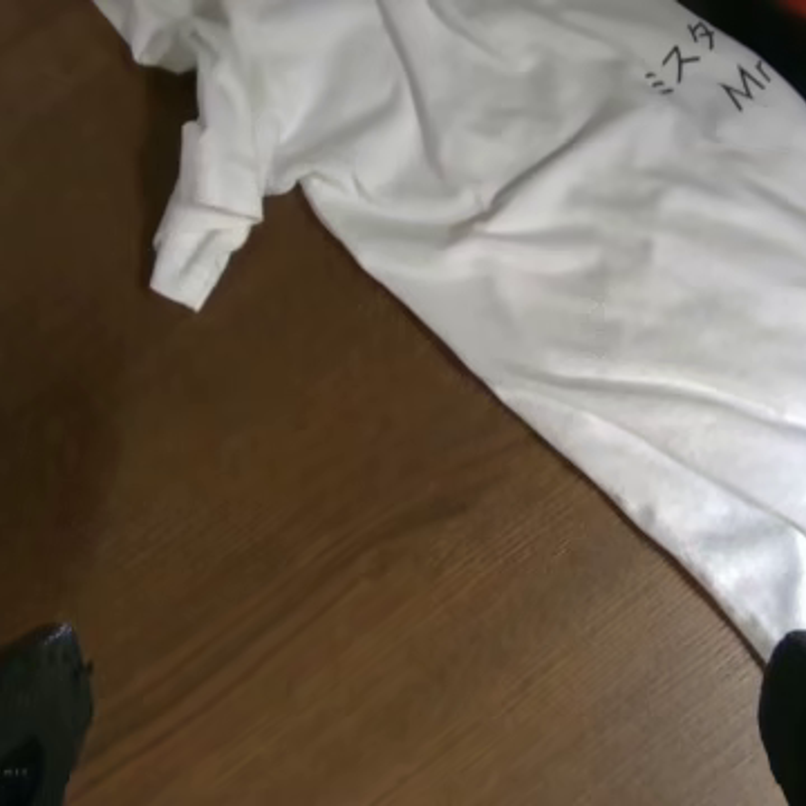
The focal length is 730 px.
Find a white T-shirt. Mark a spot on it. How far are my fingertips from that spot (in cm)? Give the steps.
Where the fingertips would meet: pixel (421, 667), depth ≈ 9.5 cm
White T-shirt: pixel (572, 171), depth ≈ 30.8 cm
Ahead = object depth - fingertip depth = 30.8 - 9.5 = 21.3 cm
Right of the fingertips ≈ 6.3 cm
Down from the fingertips ≈ -13.2 cm
Straight-line distance = √(ahead² + right² + down²) = √(21.3² + 6.3² + (-13.2)²) = 25.8 cm
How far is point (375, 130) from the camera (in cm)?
32.4
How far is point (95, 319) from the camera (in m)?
0.333
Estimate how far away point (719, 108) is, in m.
0.308
